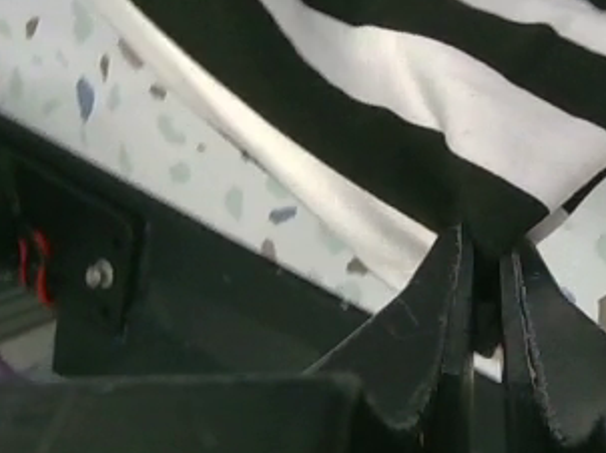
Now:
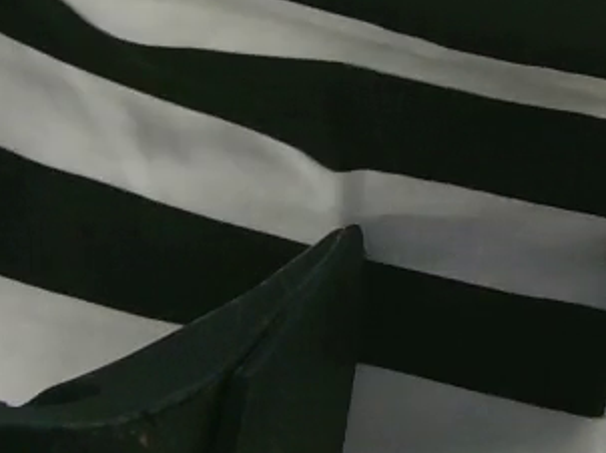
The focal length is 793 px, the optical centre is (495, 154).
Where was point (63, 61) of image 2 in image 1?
out of view
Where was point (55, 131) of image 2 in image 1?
out of view
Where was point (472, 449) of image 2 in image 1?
out of view
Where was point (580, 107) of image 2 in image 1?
out of view
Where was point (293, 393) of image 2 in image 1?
on the gripper
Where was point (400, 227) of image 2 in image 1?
out of view
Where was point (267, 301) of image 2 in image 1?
on the gripper
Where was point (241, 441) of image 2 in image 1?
on the gripper
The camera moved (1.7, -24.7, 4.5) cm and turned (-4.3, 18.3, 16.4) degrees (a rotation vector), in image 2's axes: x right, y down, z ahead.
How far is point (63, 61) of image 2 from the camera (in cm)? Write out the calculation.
In image 1: out of view, so can't triangulate
Estimated depth ≈ 14.3 cm
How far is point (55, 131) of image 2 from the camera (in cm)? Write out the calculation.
In image 1: out of view, so can't triangulate
Estimated depth ≈ 14.6 cm
